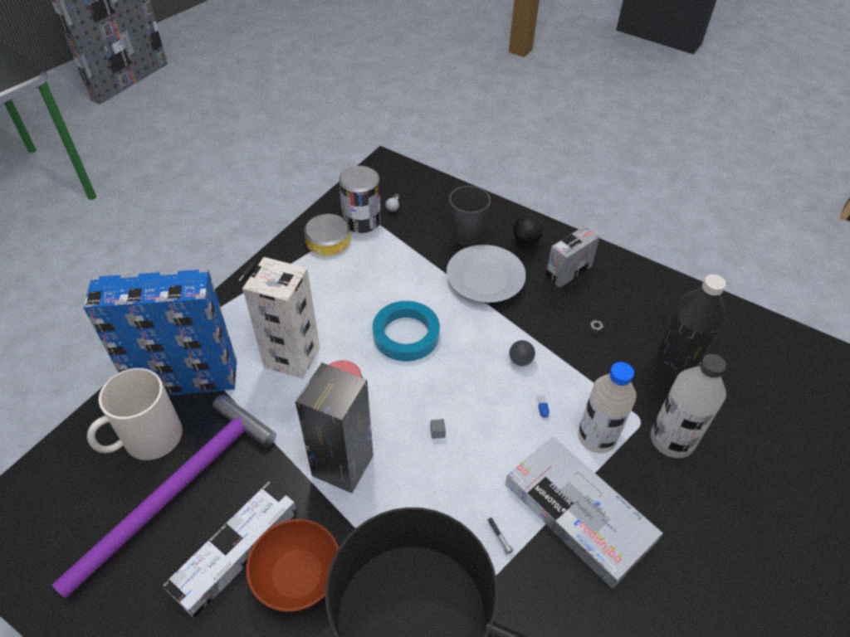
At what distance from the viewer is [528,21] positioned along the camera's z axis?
288.6cm

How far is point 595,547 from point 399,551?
26.2 cm

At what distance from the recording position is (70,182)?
8.017 ft

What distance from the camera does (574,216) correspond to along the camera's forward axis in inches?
93.40

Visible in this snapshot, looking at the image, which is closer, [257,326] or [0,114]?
[257,326]

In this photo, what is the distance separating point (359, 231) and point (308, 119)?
1492mm

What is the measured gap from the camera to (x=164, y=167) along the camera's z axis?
2503mm

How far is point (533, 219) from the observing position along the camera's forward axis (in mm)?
1323

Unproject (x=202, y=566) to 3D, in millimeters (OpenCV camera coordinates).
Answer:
(-286, 321, 919)

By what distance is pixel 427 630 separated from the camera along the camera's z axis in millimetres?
901

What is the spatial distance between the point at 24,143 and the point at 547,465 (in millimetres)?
2332

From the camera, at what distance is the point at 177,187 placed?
243.6 centimetres

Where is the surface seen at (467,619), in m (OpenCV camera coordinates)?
(0.055, 0.386, 0.910)

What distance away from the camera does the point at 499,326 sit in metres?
1.229

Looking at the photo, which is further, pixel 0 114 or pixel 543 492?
pixel 0 114

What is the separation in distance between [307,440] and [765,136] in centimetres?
239.6
